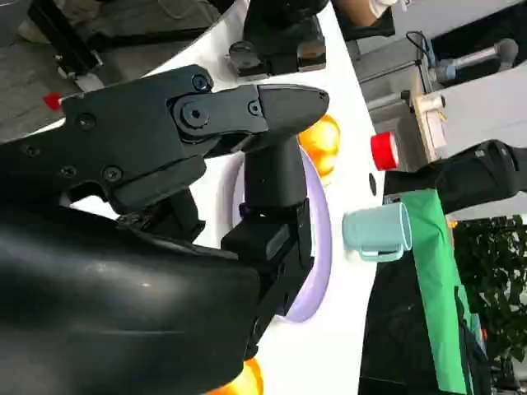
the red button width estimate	5.7cm
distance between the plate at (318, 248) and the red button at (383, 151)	46.2cm
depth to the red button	77.4cm
